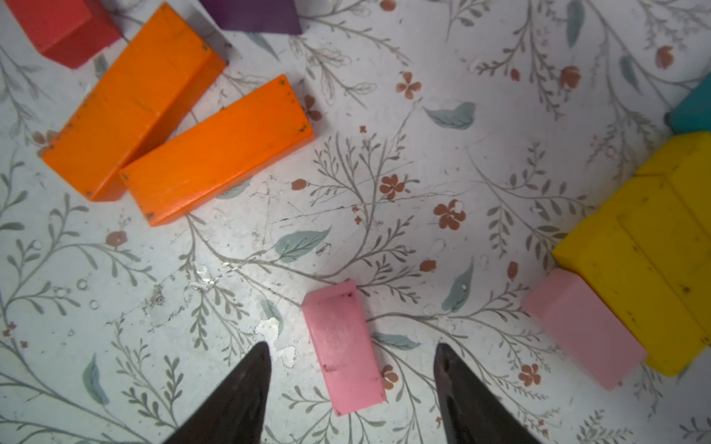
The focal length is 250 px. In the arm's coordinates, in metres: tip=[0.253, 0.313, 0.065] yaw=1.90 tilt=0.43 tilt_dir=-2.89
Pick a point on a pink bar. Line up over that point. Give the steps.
Pink bar: pixel (344, 345)
Going straight down, the gripper lands at: (352, 321)
Gap right in the picture ≈ -0.004 m
Gap up in the picture ≈ -0.012 m
Picture right, in the arm's axes = (cos(yaw), sin(yaw)) = (cos(1.90), sin(1.90)) = (-0.323, 0.946)
Picture up, in the arm's axes = (-sin(yaw), cos(yaw)) = (-0.946, -0.323)
Move = gap right · picture right + gap up · picture up = -0.004 · (-0.323, 0.946) + (-0.012) · (-0.946, -0.323) = (0.013, 0.000) m
New position = tip + move = (0.253, 0.313) + (0.013, 0.000) = (0.266, 0.313) m
Distance to move = √(0.013² + 0.000²) = 0.013 m
Lined up before the move (within 0.02 m)? 0.013 < 0.02, so yes
